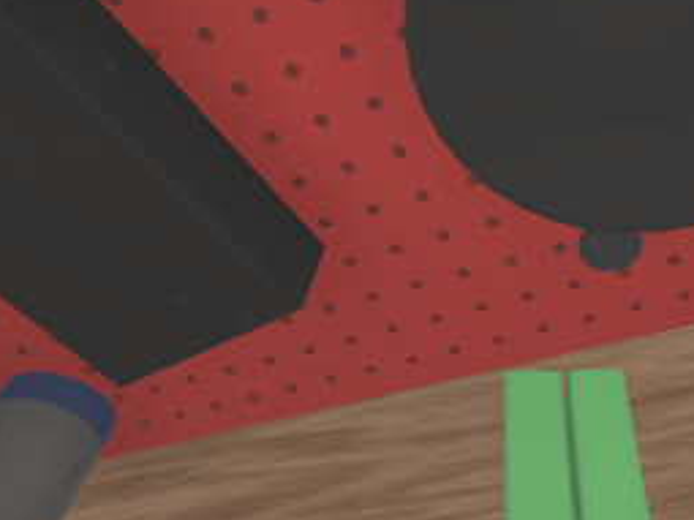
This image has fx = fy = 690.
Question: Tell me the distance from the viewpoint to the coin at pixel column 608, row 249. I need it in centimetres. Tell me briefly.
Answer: The camera is separated from the coin at pixel column 608, row 249 by 26.2 cm.

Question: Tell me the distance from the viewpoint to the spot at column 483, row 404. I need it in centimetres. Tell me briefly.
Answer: The camera is separated from the spot at column 483, row 404 by 72.7 cm.

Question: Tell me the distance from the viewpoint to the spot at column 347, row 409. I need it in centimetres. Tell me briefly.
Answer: The camera is separated from the spot at column 347, row 409 by 82.6 cm.

